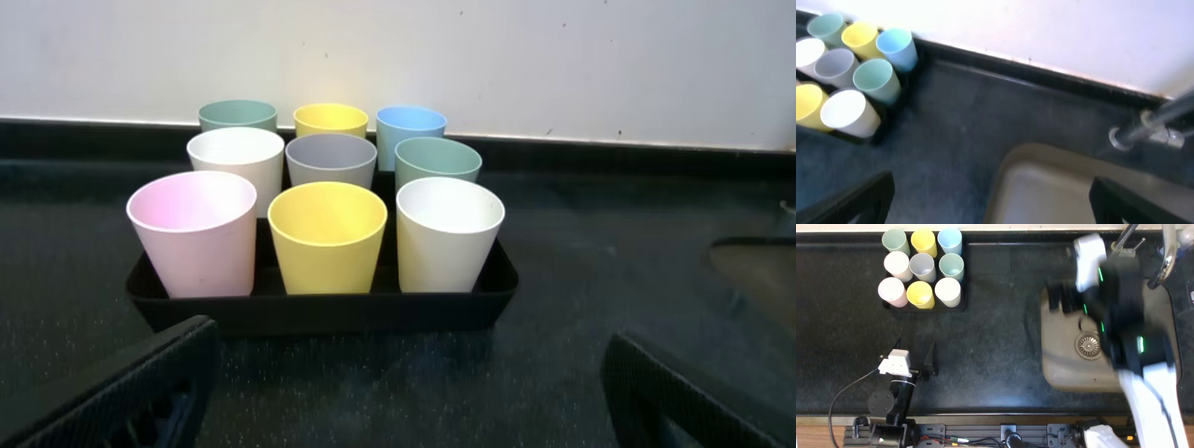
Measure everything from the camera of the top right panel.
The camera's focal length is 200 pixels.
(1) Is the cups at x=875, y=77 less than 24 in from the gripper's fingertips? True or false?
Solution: True
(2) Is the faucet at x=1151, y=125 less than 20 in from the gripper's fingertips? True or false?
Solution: True
